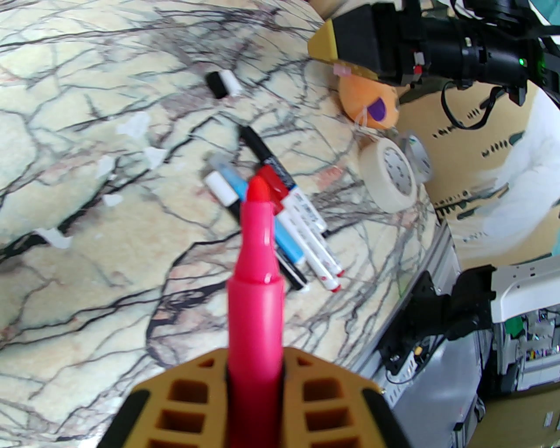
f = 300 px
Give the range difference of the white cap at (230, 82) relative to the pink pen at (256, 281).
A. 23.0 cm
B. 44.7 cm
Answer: A. 23.0 cm
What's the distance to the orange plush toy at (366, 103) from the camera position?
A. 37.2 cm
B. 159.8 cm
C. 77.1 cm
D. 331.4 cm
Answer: A. 37.2 cm
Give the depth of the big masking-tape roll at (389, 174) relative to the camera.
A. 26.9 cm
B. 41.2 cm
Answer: B. 41.2 cm
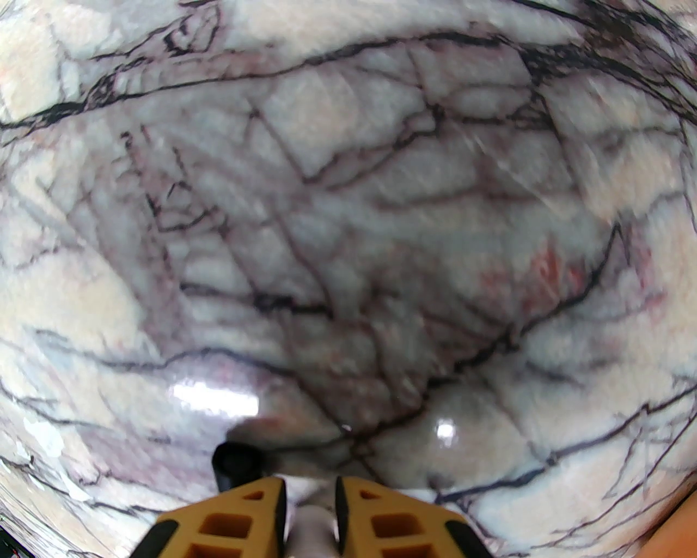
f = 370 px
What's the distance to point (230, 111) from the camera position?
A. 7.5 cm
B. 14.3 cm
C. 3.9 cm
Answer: A. 7.5 cm
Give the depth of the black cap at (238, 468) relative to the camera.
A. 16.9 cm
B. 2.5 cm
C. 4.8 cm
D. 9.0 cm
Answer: D. 9.0 cm
